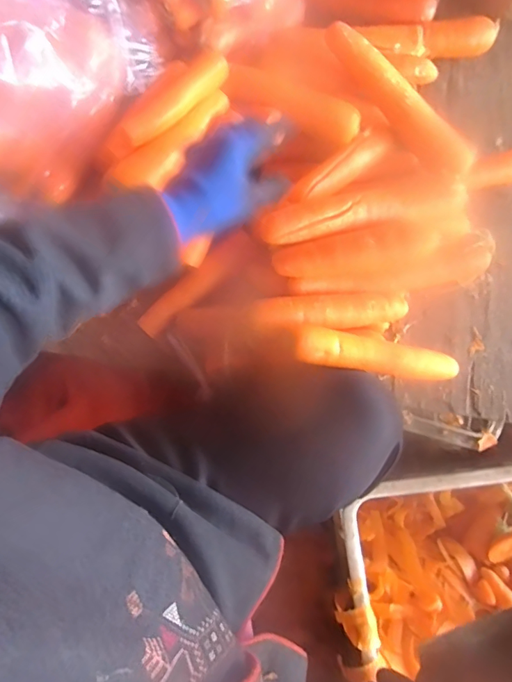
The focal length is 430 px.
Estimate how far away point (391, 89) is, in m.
0.521
